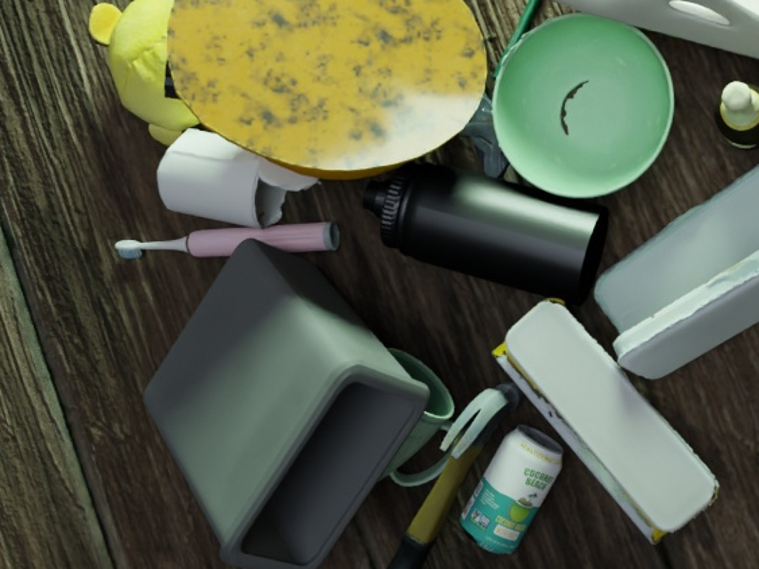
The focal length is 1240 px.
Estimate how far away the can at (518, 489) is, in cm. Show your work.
Edges: (544, 433), (479, 547)
Actual size across the view ≈ 11.1 cm
Size in pixels = √((544 − 479)² + (547 − 433)²) = 131 px
Depth = focal length × actual size ÷ size in pixels = 1240 × 11.1 ÷ 131 = 105.1 cm
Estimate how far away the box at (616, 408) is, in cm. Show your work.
Edges: (519, 319), (692, 519)
Actual size across the view ≈ 21.6 cm
Size in pixels = √((692 − 519)² + (519 − 319)²) = 264 px
Depth = focal length × actual size ÷ size in pixels = 1240 × 21.6 ÷ 264 = 101.5 cm
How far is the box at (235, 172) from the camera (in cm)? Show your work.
Edges: (161, 158), (282, 213)
Actual size across the view ≈ 11.9 cm
Size in pixels = √((282 − 161)² + (213 − 158)²) = 133 px
Depth = focal length × actual size ÷ size in pixels = 1240 × 11.9 ÷ 133 = 110.9 cm
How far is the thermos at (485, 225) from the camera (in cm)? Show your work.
Edges: (364, 191), (601, 259)
Actual size across the view ≈ 20.9 cm
Size in pixels = √((601 − 364)² + (259 − 191)²) = 247 px
Depth = focal length × actual size ÷ size in pixels = 1240 × 20.9 ÷ 247 = 104.9 cm
